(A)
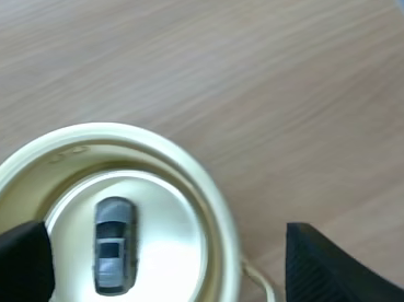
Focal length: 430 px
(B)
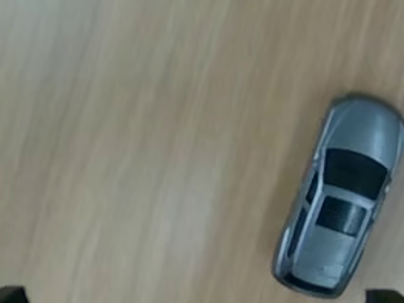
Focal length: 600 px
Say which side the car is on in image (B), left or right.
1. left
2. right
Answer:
2
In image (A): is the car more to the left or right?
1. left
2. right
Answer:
1
